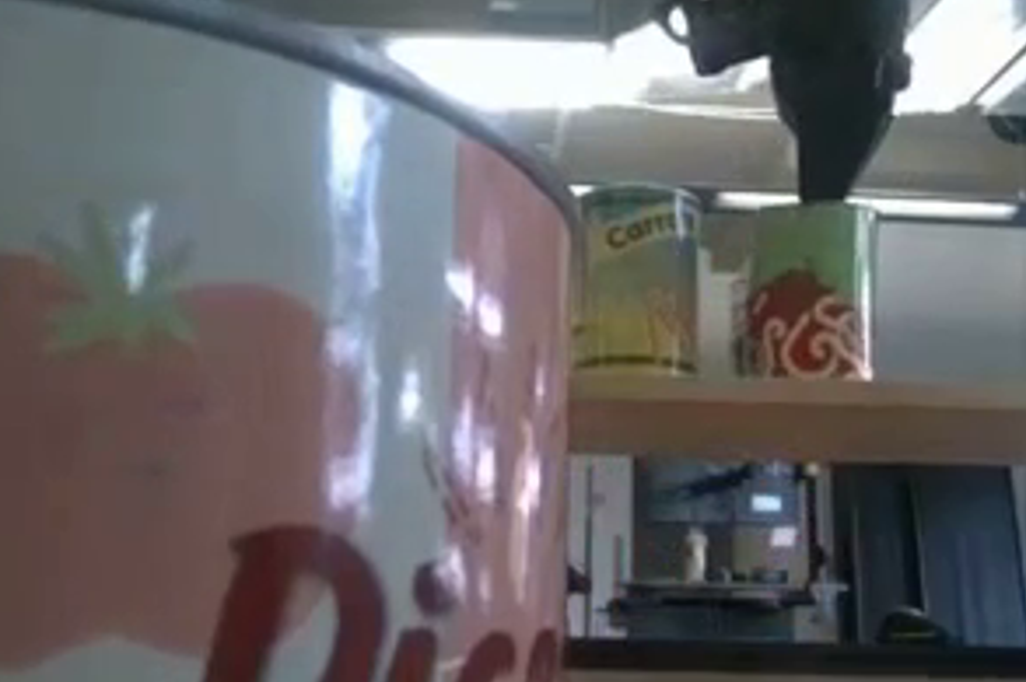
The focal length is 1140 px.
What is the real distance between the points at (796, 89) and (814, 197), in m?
0.054
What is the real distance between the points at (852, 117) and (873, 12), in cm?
7.6
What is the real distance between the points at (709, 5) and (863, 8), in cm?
9.2
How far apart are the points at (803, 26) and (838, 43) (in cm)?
3.8
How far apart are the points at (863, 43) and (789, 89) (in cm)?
3.8
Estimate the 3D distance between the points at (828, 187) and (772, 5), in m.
0.105
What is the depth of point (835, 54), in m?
0.543
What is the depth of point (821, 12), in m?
0.495
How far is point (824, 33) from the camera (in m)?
0.498
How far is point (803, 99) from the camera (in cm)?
56.3
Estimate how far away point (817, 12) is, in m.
0.496
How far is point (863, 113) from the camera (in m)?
0.556
